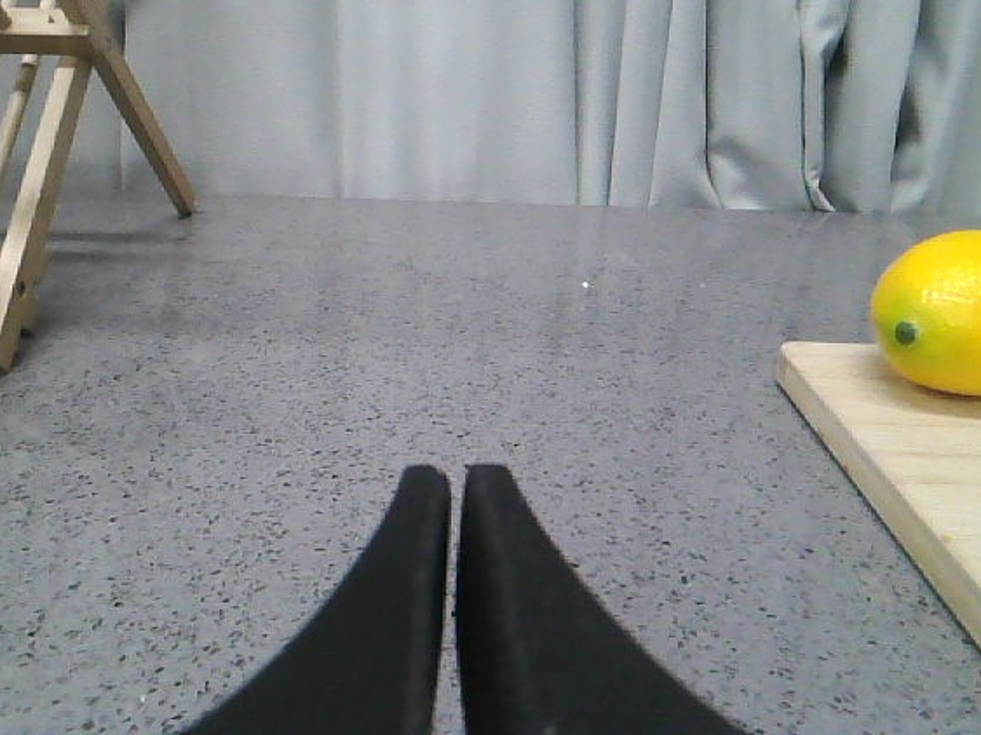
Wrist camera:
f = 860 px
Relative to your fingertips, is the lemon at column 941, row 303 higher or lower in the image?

higher

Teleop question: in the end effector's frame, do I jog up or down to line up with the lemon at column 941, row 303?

down

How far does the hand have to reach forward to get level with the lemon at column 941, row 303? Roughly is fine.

0.19 meters

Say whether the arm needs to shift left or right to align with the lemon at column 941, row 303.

right

